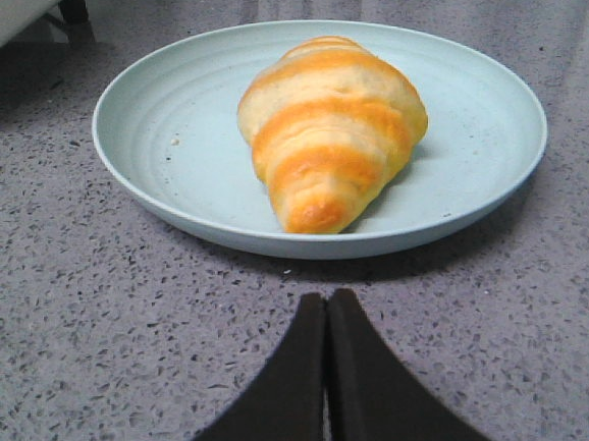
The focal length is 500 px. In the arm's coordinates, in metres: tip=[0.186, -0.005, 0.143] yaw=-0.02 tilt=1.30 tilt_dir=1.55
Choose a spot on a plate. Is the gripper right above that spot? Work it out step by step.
Plate: at (166, 135)
Where the gripper would land: (334, 422)
Error right in the image ≈ -0.080 m
Error up in the image ≈ 0.145 m
Image right, in the arm's axes = (cos(yaw), sin(yaw)) = (cos(-0.02), sin(-0.02)) = (1.000, -0.020)
Image up, in the arm's axes = (-sin(yaw), cos(yaw)) = (0.020, 1.000)
Move = error right × image right + error up × image up = -0.080 × (1.000, -0.020) + 0.145 × (0.020, 1.000) = (-0.077, 0.147) m
Goal = tip + move = (0.186, -0.005) + (-0.077, 0.147) = (0.109, 0.142) m
Distance to move = √((-0.077)² + 0.147²) = 0.166 m
Lined up (within 0.02 m)? 0.166 ≥ 0.02, so no
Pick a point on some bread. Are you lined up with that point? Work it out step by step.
Bread: at (331, 120)
Where the gripper would land: (334, 422)
Error right in the image ≈ 0.002 m
Error up in the image ≈ 0.098 m
Image right, in the arm's axes = (cos(yaw), sin(yaw)) = (cos(-0.02), sin(-0.02)) = (1.000, -0.020)
Image up, in the arm's axes = (-sin(yaw), cos(yaw)) = (0.020, 1.000)
Move = error right × image right + error up × image up = 0.002 × (1.000, -0.020) + 0.098 × (0.020, 1.000) = (0.004, 0.098) m
Goal = tip + move = (0.186, -0.005) + (0.004, 0.098) = (0.190, 0.093) m
Distance to move = √(0.004² + 0.098²) = 0.098 m
Lined up (within 0.02 m)? 0.098 ≥ 0.02, so no
